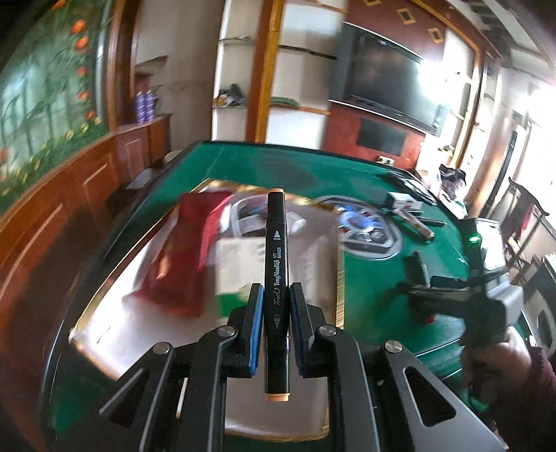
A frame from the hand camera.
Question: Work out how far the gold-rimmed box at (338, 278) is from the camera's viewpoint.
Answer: 8.9 in

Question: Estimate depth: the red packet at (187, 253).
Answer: 8.2 in

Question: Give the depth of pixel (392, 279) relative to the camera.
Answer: 11.1 in

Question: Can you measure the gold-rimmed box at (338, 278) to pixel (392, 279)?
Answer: 4.7 in

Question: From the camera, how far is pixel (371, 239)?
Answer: 13.8 in

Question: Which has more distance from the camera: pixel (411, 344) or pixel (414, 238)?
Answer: pixel (414, 238)

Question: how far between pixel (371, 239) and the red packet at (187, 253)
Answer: 11.6 in

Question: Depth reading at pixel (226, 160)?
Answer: 21.4 in

